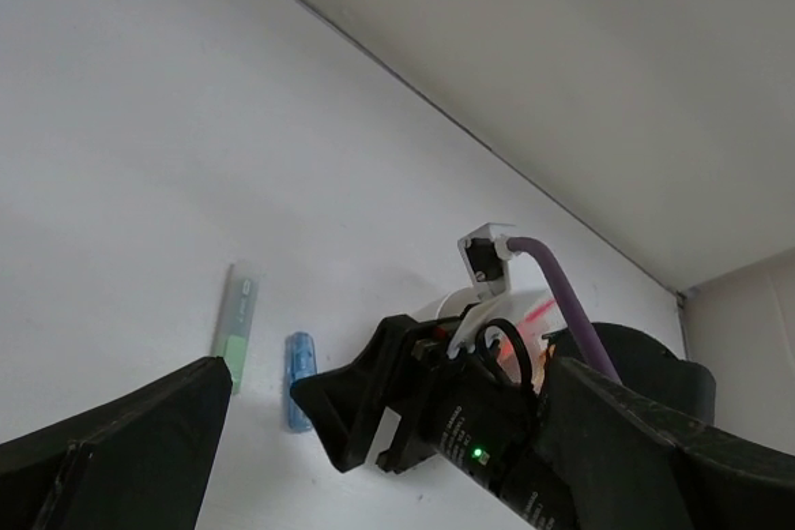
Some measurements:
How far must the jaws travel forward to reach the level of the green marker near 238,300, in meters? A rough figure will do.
It's 0.20 m.
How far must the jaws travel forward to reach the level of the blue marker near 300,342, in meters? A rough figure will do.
It's 0.18 m.
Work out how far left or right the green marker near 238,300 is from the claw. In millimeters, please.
132 mm to the left, more or less.
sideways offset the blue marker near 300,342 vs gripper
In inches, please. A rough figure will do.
About 3 in to the left, I think.
